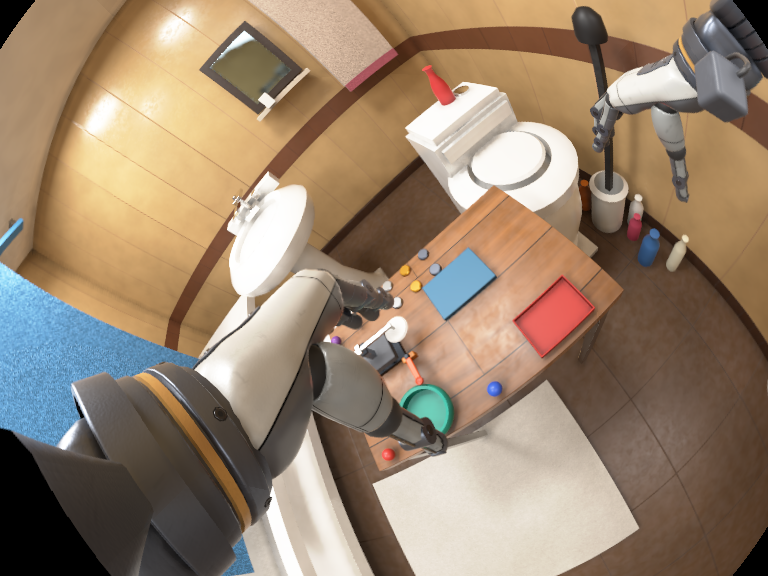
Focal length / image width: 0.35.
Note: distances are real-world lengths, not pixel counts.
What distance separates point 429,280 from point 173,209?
1.979m

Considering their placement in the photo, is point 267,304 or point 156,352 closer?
point 267,304

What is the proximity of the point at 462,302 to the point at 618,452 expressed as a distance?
1.035m

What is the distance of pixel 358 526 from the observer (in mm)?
1175

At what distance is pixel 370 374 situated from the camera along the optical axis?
10.5 centimetres

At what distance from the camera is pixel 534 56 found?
2.502 ft

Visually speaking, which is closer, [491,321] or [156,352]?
[491,321]

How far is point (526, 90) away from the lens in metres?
1.024

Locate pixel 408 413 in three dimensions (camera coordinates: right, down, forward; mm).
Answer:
(12, 64, 128)

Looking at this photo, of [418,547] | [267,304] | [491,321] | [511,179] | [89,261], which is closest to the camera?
[267,304]

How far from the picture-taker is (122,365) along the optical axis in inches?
33.67

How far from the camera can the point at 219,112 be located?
127.2 centimetres

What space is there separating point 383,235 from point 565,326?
5.679 ft

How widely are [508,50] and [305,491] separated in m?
2.586

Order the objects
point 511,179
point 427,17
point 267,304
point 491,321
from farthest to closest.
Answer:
point 427,17 > point 511,179 > point 491,321 > point 267,304

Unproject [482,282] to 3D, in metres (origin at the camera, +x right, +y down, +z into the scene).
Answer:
(0.198, -0.011, 0.524)

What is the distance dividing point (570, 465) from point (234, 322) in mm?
2097

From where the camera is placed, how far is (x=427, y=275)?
0.629 meters

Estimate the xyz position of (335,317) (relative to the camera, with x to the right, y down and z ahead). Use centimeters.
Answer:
(-2.2, 1.4, 12.3)

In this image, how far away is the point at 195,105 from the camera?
1161mm

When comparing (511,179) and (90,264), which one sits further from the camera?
(90,264)

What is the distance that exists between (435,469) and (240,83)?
2.380 m

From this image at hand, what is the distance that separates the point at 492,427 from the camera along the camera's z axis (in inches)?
41.25
